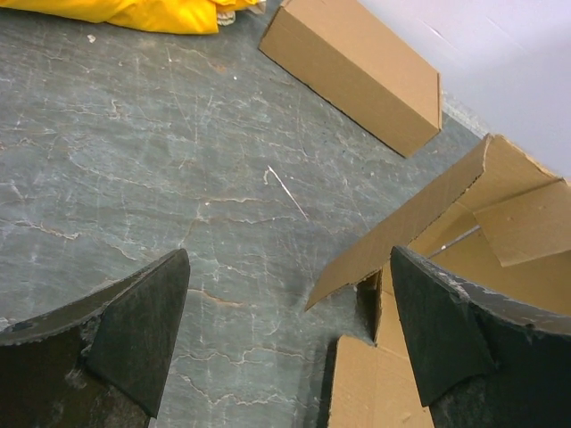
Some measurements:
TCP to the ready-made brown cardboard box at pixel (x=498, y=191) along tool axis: 0.082 metres.
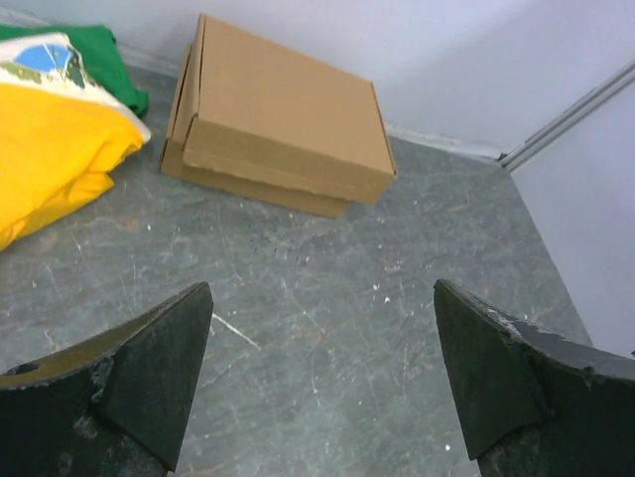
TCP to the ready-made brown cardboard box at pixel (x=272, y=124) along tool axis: 0.296 metres.
